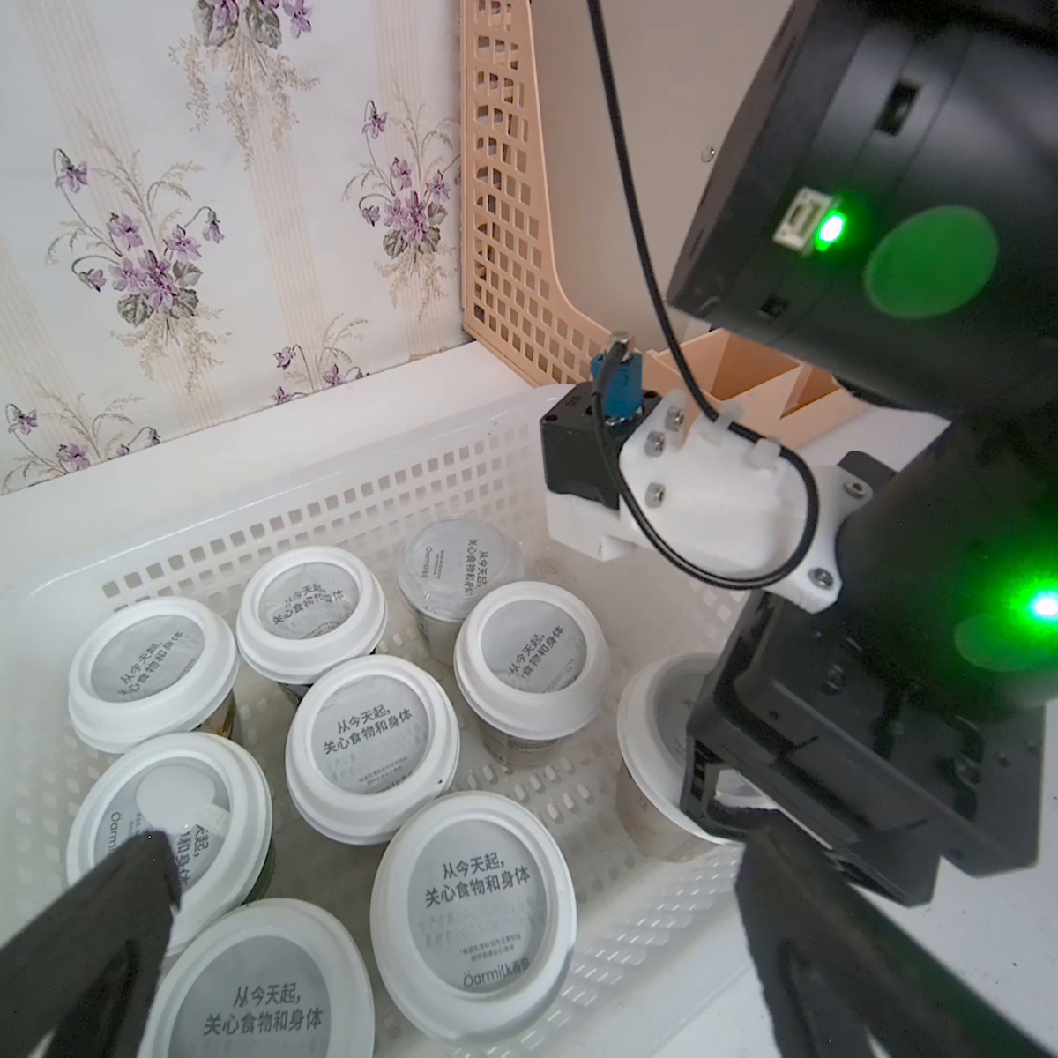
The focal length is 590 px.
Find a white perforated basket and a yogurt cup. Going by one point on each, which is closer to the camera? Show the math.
White perforated basket: pixel (4, 751), depth ≈ 22.4 cm
Yogurt cup: pixel (474, 905), depth ≈ 20.2 cm
Compare the depths: 20.2 < 22.4
Answer: yogurt cup
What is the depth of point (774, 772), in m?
0.155
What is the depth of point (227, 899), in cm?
20.6
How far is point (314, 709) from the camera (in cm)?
24.6
